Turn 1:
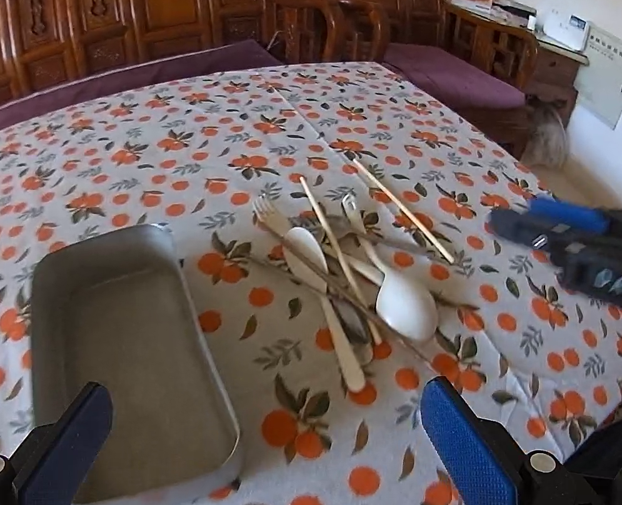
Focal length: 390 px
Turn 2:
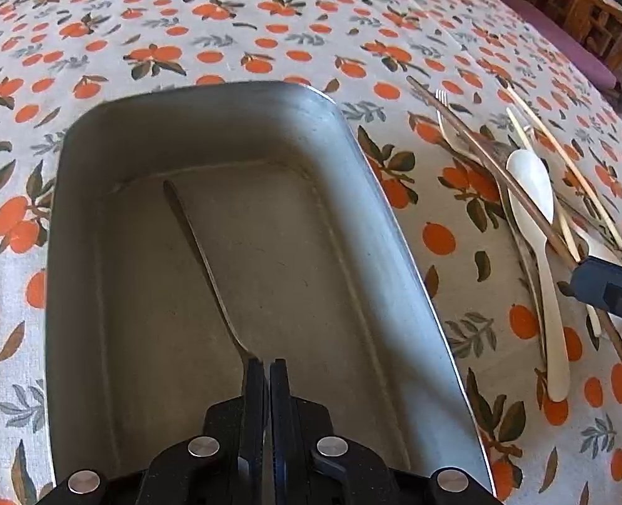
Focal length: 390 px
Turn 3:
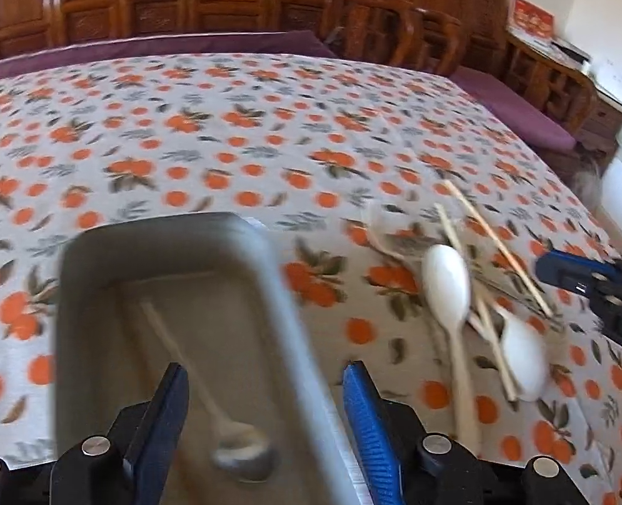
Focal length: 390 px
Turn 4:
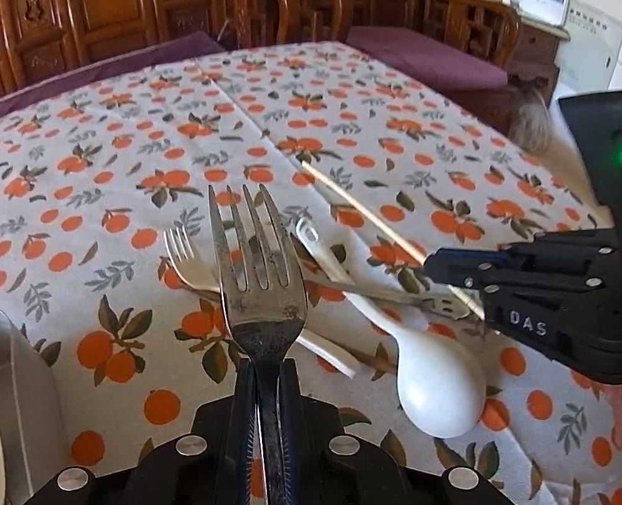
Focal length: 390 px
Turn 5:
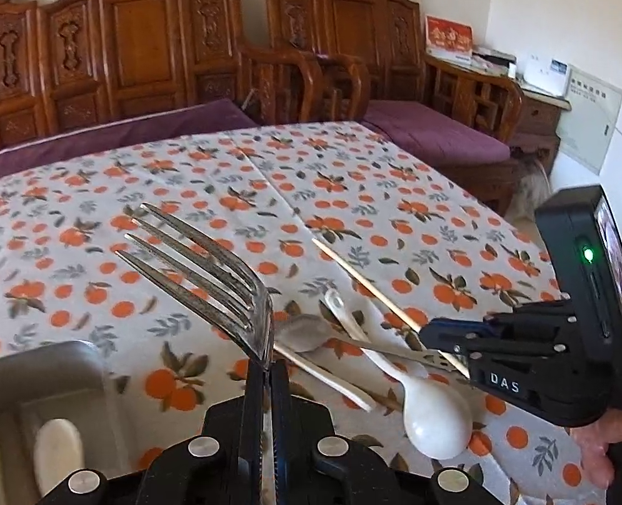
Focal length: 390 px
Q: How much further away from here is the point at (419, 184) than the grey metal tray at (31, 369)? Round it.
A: The difference in camera distance, the point at (419, 184) minus the grey metal tray at (31, 369), is 38 cm.
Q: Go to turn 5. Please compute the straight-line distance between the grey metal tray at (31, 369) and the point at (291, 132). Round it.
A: The grey metal tray at (31, 369) and the point at (291, 132) sit about 62 cm from each other.
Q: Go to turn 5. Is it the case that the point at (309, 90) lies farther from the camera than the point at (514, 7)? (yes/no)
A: no
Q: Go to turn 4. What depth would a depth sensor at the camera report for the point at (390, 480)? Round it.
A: The distance from the camera to the point at (390, 480) is 7 cm.
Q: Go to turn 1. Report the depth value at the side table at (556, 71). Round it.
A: The side table at (556, 71) is at a depth of 131 cm.
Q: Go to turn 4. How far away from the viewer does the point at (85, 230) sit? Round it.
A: From the lens, the point at (85, 230) is about 28 cm away.
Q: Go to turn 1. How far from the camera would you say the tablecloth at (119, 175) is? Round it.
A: From the lens, the tablecloth at (119, 175) is about 44 cm away.
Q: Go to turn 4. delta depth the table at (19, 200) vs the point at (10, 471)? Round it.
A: Seen from the camera, the table at (19, 200) lies further off than the point at (10, 471) by about 16 cm.
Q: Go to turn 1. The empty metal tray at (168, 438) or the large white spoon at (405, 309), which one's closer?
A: Of the large white spoon at (405, 309) and the empty metal tray at (168, 438), the shallower in depth is the empty metal tray.
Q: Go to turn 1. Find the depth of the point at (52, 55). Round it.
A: From where the picture was taken, the point at (52, 55) is about 97 cm away.
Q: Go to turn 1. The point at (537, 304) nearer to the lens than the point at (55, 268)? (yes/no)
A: no
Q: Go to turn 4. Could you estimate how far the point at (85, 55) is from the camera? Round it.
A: From the lens, the point at (85, 55) is about 94 cm away.
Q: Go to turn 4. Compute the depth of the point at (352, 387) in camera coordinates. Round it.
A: From where the picture was taken, the point at (352, 387) is about 20 cm away.
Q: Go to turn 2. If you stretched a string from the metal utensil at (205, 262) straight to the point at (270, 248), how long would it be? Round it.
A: The metal utensil at (205, 262) and the point at (270, 248) are 3 cm apart.
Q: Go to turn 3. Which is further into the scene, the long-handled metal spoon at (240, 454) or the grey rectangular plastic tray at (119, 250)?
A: Between the long-handled metal spoon at (240, 454) and the grey rectangular plastic tray at (119, 250), the greater distance from the camera belongs to the grey rectangular plastic tray.
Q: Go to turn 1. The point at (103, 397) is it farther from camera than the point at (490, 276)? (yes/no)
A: no
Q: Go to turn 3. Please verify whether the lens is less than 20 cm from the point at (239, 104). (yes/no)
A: no
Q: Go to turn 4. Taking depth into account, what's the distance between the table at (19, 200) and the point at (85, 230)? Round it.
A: Taking depth into account, the table at (19, 200) and the point at (85, 230) are 11 cm apart.
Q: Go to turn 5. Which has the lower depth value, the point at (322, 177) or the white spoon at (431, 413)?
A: Out of the point at (322, 177) and the white spoon at (431, 413), closest to the camera is the white spoon at (431, 413).
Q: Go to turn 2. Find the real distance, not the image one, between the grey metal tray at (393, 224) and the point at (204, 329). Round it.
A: The segment joining the grey metal tray at (393, 224) and the point at (204, 329) has a length of 9 cm.
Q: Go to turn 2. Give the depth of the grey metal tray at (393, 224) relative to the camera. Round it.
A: The grey metal tray at (393, 224) is at a depth of 14 cm.
